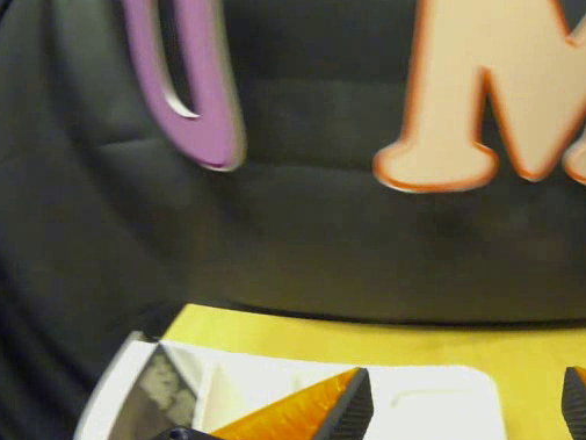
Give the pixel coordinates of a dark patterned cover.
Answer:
(151, 394)

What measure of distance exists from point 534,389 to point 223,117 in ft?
1.835

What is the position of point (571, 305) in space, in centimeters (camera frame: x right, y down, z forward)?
(37.5, 14.4, 39.6)

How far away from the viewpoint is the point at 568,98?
266 millimetres

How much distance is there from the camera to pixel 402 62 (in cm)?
30.7

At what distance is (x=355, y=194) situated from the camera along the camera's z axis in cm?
40.3

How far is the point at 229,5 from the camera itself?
31.7cm

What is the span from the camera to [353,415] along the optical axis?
11.2 centimetres

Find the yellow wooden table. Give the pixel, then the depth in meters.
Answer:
(565, 353), 0.430 meters

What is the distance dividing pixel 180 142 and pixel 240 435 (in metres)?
0.408

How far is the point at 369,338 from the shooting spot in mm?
557

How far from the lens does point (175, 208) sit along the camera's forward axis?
508 mm

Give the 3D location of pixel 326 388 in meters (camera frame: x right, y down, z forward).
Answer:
(0.007, 0.068, 0.123)

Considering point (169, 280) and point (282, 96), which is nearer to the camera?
point (282, 96)

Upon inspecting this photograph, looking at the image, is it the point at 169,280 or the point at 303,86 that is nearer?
the point at 303,86

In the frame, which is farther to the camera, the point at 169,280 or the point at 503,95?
the point at 169,280

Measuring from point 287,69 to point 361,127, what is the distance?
0.335 ft

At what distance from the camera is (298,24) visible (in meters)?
0.318

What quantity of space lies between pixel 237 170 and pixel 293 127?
0.310 feet
